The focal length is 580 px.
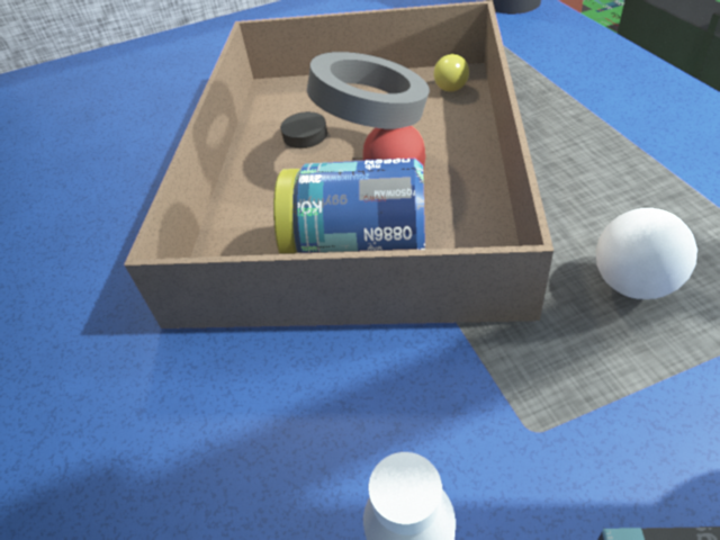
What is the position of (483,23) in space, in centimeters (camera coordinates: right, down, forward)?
(14.2, -28.6, 66.7)

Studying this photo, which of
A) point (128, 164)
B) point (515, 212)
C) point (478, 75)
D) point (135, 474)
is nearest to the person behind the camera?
point (135, 474)

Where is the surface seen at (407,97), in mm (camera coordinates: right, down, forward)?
(42, -152, 509)

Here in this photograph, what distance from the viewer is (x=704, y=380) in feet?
1.27

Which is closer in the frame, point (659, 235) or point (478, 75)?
point (659, 235)

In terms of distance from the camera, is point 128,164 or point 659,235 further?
point 128,164

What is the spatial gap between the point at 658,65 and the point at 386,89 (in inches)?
13.23

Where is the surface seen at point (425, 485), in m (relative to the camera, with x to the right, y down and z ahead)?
(0.027, 0.089, 0.238)

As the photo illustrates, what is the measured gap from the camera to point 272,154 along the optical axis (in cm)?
61.6

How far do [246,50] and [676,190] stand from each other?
1.653ft

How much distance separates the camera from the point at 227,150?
0.63 m

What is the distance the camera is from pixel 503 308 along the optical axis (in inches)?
16.84

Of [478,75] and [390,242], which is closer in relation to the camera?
[390,242]

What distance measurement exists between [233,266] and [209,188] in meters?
0.19

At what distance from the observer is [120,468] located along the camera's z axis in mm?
388

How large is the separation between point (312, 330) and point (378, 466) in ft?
0.70

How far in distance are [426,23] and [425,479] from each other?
22.55 inches

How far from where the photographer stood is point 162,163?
2.071 feet

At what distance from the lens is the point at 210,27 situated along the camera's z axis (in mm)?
865

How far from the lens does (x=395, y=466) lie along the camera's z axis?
0.24 meters

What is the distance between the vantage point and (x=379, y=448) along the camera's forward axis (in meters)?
0.38

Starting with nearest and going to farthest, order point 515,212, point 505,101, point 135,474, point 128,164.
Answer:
point 135,474 < point 515,212 < point 505,101 < point 128,164

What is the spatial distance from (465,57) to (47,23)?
0.58 metres
